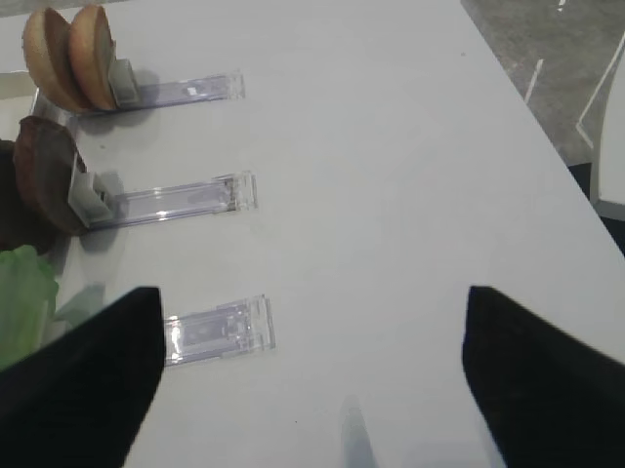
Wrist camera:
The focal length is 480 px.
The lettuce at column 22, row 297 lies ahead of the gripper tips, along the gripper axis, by 14.4 centimetres.
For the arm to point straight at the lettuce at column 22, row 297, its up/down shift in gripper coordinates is 8.0 centimetres down.
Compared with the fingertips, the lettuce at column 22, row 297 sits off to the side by 17.2 centimetres left.
